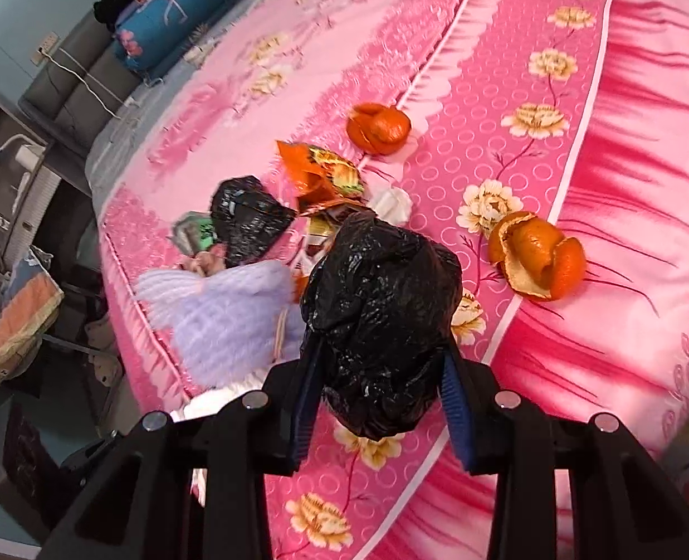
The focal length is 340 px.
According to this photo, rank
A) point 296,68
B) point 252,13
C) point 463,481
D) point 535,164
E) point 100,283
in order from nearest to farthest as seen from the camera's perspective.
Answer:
point 463,481 < point 535,164 < point 296,68 < point 252,13 < point 100,283

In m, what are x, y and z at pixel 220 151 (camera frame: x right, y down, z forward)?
(-0.202, -0.198, 0.494)

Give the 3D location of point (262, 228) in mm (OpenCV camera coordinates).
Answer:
(-78, -48, 314)

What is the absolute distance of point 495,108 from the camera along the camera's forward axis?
251 mm

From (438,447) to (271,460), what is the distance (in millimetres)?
151

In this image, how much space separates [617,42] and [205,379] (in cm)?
46.4

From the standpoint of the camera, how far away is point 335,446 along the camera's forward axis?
21.9cm

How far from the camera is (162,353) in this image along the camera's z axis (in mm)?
368

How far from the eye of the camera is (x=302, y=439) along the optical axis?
0.08 meters

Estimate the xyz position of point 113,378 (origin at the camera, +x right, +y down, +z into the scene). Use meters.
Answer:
(-1.055, 0.464, 1.250)

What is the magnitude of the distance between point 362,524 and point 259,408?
0.18m

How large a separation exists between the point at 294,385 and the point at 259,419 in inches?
0.66

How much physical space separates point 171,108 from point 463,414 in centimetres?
104.8

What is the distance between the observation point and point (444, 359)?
0.10m

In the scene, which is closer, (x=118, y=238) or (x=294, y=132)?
(x=294, y=132)

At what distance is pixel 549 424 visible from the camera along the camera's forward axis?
0.211 feet

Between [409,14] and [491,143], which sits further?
[409,14]

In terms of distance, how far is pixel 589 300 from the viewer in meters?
0.17

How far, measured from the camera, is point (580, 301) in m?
0.17

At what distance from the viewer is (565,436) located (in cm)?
6.5

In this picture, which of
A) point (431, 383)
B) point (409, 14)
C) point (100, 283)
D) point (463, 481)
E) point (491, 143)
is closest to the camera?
point (431, 383)

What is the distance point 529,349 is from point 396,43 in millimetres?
394
